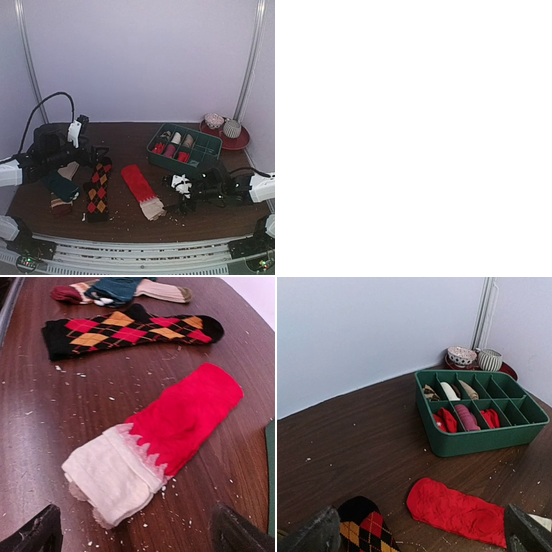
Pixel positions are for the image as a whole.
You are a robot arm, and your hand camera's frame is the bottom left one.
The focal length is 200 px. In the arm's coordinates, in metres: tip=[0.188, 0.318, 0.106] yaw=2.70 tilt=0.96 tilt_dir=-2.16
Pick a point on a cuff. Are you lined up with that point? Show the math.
Cuff: at (111, 474)
Going straight down, the gripper lands at: (120, 517)
Offset right in the picture ≈ -0.008 m
Offset up in the picture ≈ 0.040 m
Picture right, in the arm's axes = (cos(yaw), sin(yaw)) = (cos(2.70), sin(2.70)) = (-0.904, 0.427)
Picture up, in the arm's axes = (-sin(yaw), cos(yaw)) = (-0.427, -0.904)
Move = offset right × picture right + offset up × picture up = -0.008 × (-0.904, 0.427) + 0.040 × (-0.427, -0.904) = (-0.010, -0.040) m
New position = tip + move = (0.188, 0.318) + (-0.010, -0.040) = (0.178, 0.278) m
Length of the move = √((-0.010)² + (-0.040)²) = 0.041 m
Lined up (within 0.02 m)? 0.041 ≥ 0.02, so no
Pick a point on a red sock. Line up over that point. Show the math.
Red sock: at (189, 415)
Going straight down, the gripper lands at: (120, 517)
Offset right in the picture ≈ 0.083 m
Offset up in the picture ≈ 0.111 m
Picture right, in the arm's axes = (cos(yaw), sin(yaw)) = (cos(2.70), sin(2.70)) = (-0.904, 0.427)
Picture up, in the arm's axes = (-sin(yaw), cos(yaw)) = (-0.427, -0.904)
Move = offset right × picture right + offset up × picture up = 0.083 × (-0.904, 0.427) + 0.111 × (-0.427, -0.904) = (-0.122, -0.065) m
New position = tip + move = (0.188, 0.318) + (-0.122, -0.065) = (0.066, 0.253) m
Length of the move = √((-0.122)² + (-0.065)²) = 0.138 m
Lined up before the move (within 0.02 m)? 0.138 ≥ 0.02, so no
